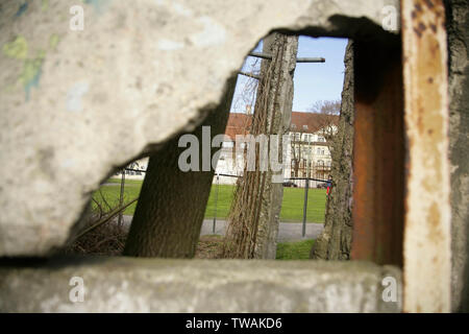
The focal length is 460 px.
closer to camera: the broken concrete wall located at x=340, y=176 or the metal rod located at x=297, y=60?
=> the broken concrete wall
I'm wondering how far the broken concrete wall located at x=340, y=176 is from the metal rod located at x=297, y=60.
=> about 1.543m
